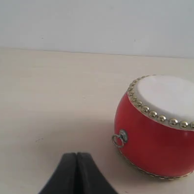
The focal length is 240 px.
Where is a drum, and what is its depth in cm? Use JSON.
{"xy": [167, 127], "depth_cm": 28.0}
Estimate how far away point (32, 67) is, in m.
0.578
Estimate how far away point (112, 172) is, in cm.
33.7
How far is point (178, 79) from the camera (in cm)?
35.4
